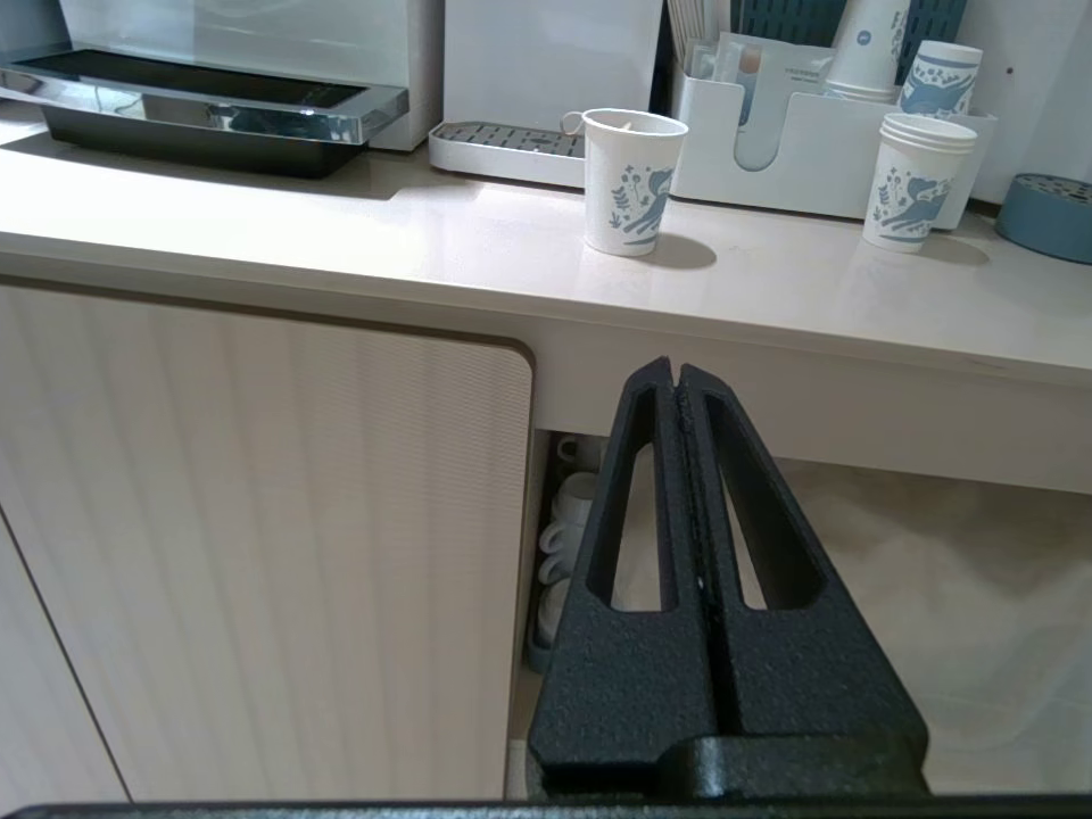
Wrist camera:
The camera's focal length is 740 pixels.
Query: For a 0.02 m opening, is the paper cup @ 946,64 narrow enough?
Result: no
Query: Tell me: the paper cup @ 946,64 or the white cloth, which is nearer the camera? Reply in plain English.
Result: The paper cup, by the look of it.
